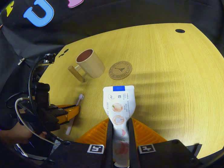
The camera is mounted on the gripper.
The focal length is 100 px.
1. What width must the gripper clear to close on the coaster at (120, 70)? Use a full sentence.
The true width of the coaster at (120, 70) is 9.4 cm.
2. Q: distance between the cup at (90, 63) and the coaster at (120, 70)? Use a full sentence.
Measured point to point, the cup at (90, 63) and the coaster at (120, 70) are 11.6 cm apart.
